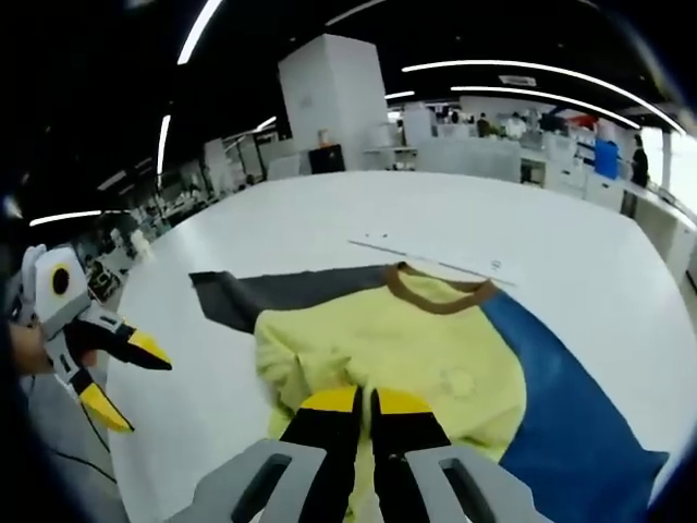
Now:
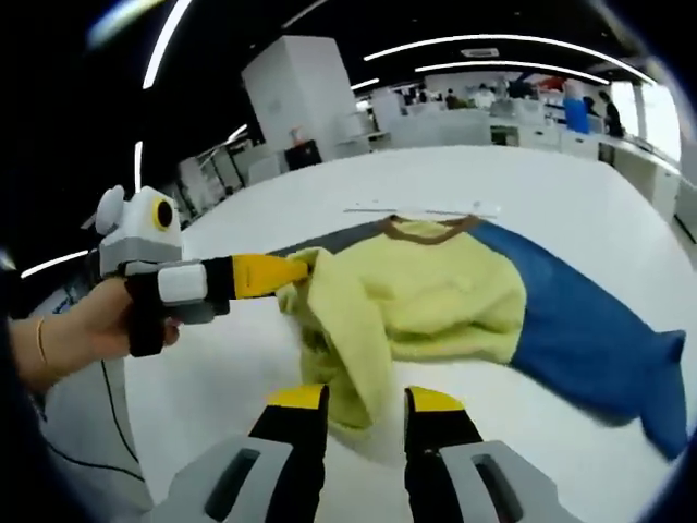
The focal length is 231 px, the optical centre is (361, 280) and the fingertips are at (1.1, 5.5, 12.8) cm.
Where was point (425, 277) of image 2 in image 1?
[421, 360]
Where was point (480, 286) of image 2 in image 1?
[480, 390]
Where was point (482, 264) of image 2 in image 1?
[488, 357]
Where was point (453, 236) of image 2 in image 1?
[464, 309]
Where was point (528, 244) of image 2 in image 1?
[543, 333]
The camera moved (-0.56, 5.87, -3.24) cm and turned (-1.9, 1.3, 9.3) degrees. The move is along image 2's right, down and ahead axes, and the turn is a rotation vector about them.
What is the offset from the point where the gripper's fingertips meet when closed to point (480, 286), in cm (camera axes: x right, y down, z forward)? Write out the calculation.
In image 1: (480, 390)
Lens distortion: too large to triangulate
Estimated depth ≈ 17.5 cm
Right of the camera ≈ 9.9 cm
Down from the camera ≈ 0.4 cm
From the fingertips = (right, down, depth) - fingertips = (9.9, 0.4, 17.5) - (1.1, 5.5, 12.8) = (8.8, -5.1, 4.7) cm
Would closing now pinch that exact spot? no
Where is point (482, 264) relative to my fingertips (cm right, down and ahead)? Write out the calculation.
In image 1: (488, 357)
Lens distortion: too large to triangulate
Estimated depth ≈ 20.7 cm
Right of the camera ≈ 12.0 cm
Down from the camera ≈ -1.6 cm
From the fingertips = (right, down, depth) - fingertips = (12.0, -1.6, 20.7) - (1.1, 5.5, 12.8) = (10.9, -7.1, 7.9) cm
Would closing now pinch that exact spot? no
